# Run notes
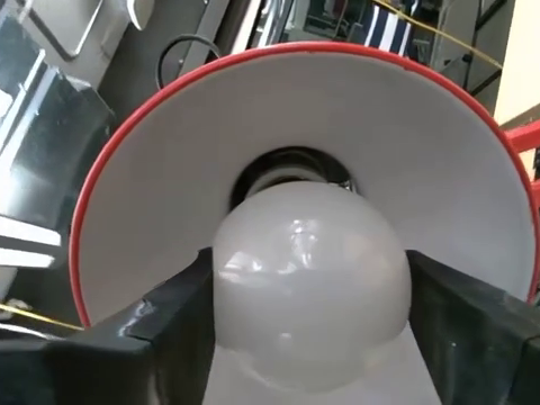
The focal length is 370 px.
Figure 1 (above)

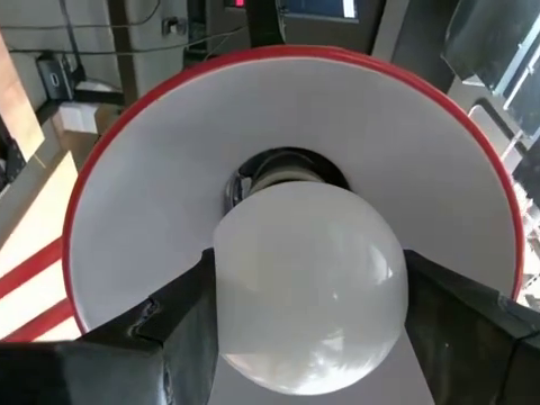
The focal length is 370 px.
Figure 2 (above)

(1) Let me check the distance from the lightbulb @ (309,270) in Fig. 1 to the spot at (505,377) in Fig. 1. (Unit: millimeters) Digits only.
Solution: 42
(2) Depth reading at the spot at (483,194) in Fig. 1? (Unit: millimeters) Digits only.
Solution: 103
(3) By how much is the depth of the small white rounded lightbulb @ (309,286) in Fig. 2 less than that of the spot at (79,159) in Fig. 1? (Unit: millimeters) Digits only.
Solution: 2941
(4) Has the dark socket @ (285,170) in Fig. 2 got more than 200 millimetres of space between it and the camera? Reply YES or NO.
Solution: NO
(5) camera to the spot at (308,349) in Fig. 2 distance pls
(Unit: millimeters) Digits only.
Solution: 84
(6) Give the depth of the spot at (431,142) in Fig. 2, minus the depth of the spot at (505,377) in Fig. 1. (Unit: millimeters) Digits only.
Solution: 39
